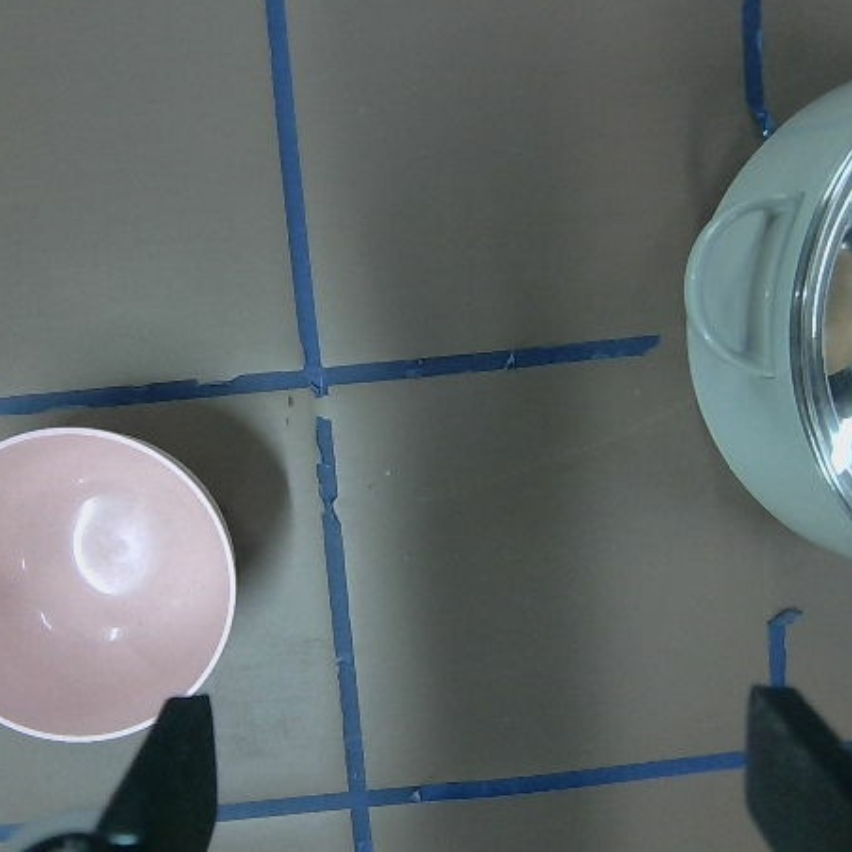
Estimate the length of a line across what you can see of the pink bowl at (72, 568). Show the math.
Physical span ≈ 15.1 cm
Edges: (73, 428), (73, 739)
Apparent span = 739 - 428 = 311 px
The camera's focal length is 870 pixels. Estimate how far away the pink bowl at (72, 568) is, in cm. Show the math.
Distance = focal length * physical span / apparent span = 870 * 15.1 / 311 = 42.2 cm
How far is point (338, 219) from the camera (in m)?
0.454
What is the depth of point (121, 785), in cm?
11.8
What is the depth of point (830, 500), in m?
0.342
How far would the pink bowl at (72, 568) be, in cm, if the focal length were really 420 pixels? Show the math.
Distance = focal length * physical span / apparent span = 420 * 15.1 / 311 = 20.4 cm
